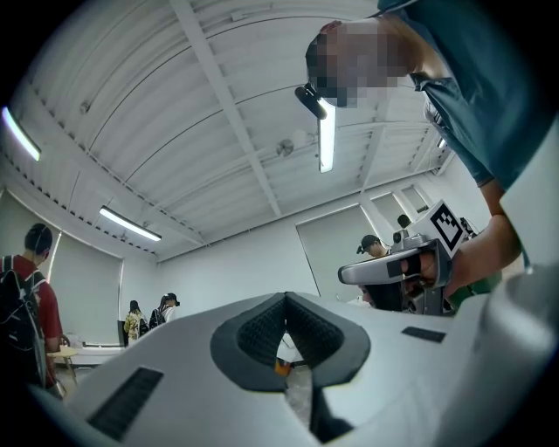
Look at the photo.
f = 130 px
What is the distance between the camera and pixel (301, 260)?
7.6 ft from the camera.
what is distance of pixel (186, 299) to the camera
That's 7.9 ft.
Which is farther away in this picture, pixel (320, 287) or pixel (228, 271)?
The more distant is pixel (228, 271).
Please compare pixel (162, 245) and pixel (231, 178) and say which is nearer to the camera.
Pixel (231, 178) sits closer.
how far between pixel (320, 287) and pixel (162, 245)
About 12.6 ft, straight-line.
Could you estimate how far pixel (281, 173) is from the camera?
Pixel (281, 173) sits about 6.4 ft away.
